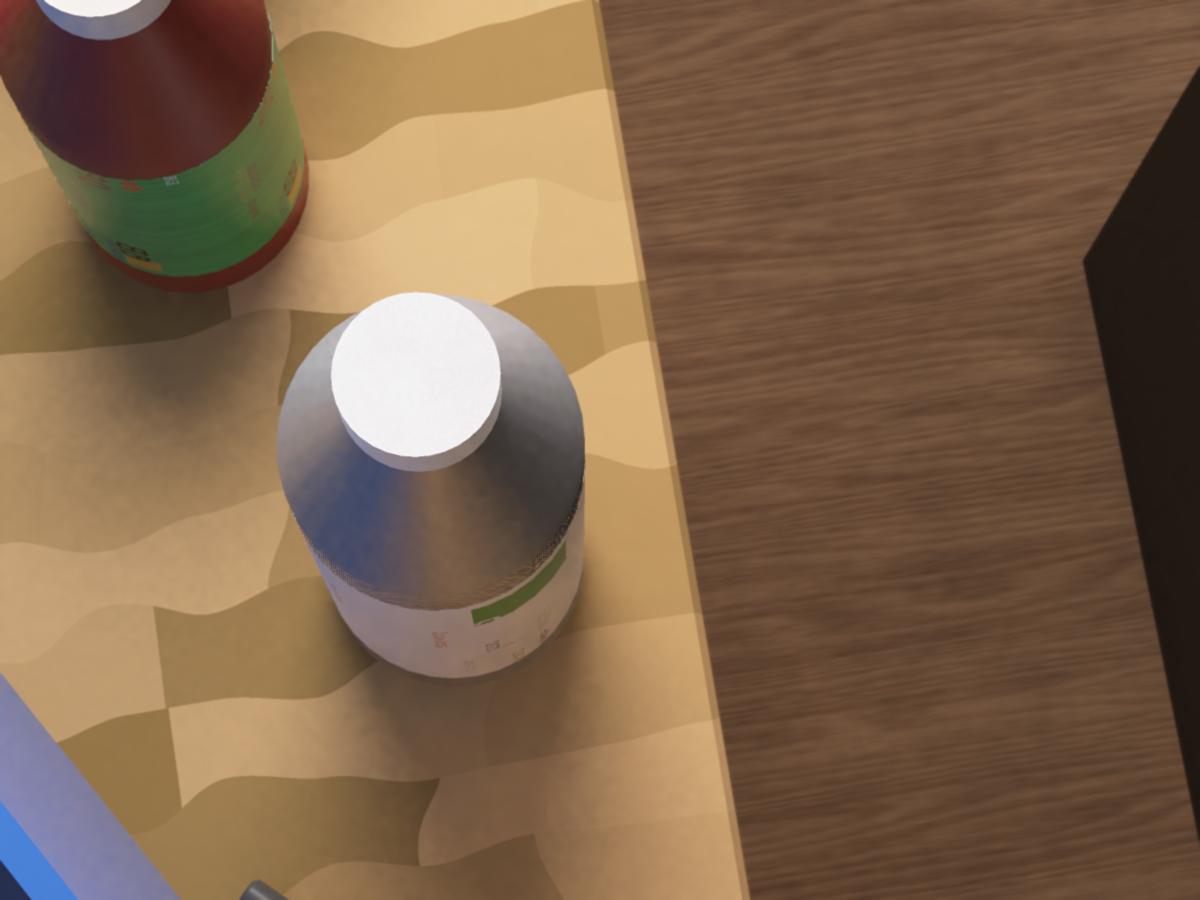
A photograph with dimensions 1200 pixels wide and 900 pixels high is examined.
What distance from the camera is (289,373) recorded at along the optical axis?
0.725 meters

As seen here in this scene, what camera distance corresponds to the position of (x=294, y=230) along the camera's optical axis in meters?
0.732

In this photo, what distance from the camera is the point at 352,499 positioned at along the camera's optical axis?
566 millimetres

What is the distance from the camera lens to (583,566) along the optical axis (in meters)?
0.716

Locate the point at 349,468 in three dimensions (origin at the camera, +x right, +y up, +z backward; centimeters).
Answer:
(-4.7, -0.3, -56.0)

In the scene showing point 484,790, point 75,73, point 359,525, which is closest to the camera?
point 359,525

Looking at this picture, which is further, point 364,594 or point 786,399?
point 786,399

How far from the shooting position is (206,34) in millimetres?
614

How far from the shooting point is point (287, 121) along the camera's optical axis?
68.1 centimetres

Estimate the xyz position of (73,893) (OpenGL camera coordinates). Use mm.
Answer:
(-84, -71, -480)

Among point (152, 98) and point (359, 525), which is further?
point (152, 98)

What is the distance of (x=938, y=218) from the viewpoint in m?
1.659

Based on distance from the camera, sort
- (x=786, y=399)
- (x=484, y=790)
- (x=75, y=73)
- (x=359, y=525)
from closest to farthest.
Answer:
(x=359, y=525), (x=75, y=73), (x=484, y=790), (x=786, y=399)

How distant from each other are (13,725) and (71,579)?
0.093 metres

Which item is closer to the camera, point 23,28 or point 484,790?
point 23,28

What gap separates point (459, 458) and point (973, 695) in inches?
42.98

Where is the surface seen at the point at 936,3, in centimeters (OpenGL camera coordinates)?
(18.9, 25.0, -168.6)

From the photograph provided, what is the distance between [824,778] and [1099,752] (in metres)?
0.147

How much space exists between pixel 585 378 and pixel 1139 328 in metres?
0.864

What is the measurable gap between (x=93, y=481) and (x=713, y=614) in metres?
0.913

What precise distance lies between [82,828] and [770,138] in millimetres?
1122

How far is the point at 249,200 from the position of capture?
0.682 metres

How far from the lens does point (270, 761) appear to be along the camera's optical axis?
2.313ft
